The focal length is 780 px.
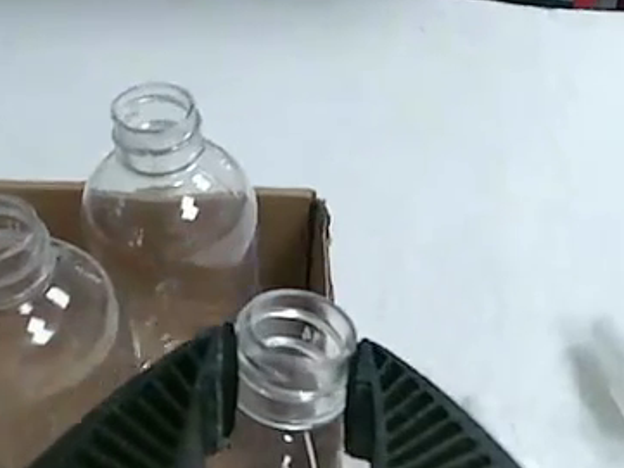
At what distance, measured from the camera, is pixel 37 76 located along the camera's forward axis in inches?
15.70

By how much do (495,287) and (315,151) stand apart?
109 mm

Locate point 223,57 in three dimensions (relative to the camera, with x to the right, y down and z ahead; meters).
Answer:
(-0.047, -0.093, 0.415)

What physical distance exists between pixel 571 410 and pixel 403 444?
17.7cm

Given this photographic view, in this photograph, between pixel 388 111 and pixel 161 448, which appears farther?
pixel 388 111

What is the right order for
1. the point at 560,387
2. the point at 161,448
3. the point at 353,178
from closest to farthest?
the point at 161,448 → the point at 560,387 → the point at 353,178

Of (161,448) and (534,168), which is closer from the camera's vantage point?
(161,448)

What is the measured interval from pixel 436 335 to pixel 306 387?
15.4 centimetres

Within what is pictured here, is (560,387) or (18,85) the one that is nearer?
(560,387)

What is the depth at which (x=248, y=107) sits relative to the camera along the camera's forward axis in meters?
0.38

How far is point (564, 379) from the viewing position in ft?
0.89

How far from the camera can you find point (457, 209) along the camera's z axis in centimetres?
33.3

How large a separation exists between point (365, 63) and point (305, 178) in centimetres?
10.0

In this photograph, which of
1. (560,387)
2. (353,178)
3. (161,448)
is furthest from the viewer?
(353,178)

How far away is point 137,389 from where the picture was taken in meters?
0.12

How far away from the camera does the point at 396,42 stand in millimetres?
429

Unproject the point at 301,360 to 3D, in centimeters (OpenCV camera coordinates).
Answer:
(-0.2, 2.2, 13.5)

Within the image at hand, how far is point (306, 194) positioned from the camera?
0.23 m

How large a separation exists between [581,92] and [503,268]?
13.9cm

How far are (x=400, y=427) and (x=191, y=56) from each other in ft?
1.10

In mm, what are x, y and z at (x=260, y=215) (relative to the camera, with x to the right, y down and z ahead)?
(-16, -6, 238)

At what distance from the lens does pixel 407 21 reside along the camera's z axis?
0.45 meters

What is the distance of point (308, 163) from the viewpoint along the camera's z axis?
1.160 feet
